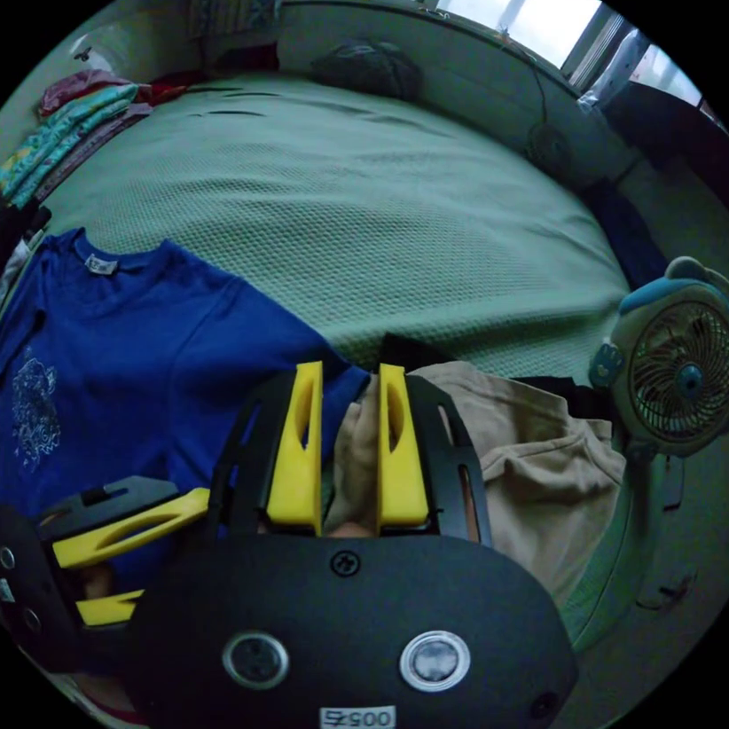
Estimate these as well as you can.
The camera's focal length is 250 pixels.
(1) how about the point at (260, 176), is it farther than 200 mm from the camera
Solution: yes
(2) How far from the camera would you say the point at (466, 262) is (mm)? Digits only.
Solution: 279
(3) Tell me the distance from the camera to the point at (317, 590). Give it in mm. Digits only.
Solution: 37
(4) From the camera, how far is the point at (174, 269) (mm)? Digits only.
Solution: 194
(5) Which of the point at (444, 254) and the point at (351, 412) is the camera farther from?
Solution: point at (444, 254)
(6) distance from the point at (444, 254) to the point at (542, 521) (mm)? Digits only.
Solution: 289
